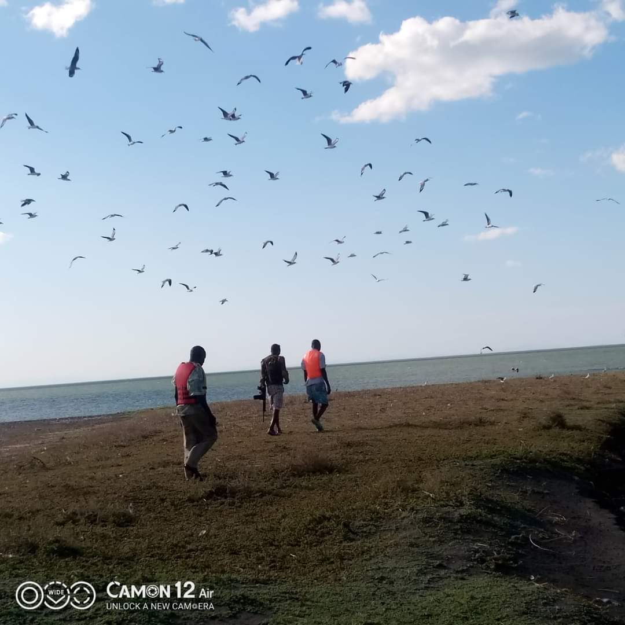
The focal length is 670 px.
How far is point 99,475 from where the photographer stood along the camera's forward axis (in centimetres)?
1161

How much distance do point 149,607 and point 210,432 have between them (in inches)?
183

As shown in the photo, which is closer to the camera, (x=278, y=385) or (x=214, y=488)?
(x=214, y=488)

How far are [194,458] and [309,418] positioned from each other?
9.39 metres

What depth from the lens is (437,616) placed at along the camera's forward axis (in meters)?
6.15

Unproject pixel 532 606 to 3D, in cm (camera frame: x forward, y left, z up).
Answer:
(649, -213, -285)

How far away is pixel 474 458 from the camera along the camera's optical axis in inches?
469

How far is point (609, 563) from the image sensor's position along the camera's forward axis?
28.5 ft

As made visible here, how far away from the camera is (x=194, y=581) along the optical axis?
21.5 ft

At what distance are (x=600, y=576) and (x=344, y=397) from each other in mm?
18783

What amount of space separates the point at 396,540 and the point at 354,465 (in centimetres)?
344

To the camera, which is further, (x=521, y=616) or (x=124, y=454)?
(x=124, y=454)

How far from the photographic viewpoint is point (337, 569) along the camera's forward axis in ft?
23.5

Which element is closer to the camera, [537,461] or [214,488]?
[214,488]

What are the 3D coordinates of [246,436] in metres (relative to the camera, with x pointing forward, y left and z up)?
(15.78, 1.56, -2.92)

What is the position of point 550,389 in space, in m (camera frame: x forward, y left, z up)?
(24.95, -8.86, -2.88)

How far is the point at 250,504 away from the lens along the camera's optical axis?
9.24m

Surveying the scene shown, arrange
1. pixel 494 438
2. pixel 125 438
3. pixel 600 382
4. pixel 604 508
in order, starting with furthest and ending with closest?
pixel 600 382
pixel 125 438
pixel 494 438
pixel 604 508

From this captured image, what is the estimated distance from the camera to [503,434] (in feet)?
47.6

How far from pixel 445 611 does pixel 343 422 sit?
12.0 meters

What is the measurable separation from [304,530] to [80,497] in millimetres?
3693

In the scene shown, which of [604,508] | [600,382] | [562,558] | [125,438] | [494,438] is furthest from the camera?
[600,382]

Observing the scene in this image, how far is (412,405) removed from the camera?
72.0 feet
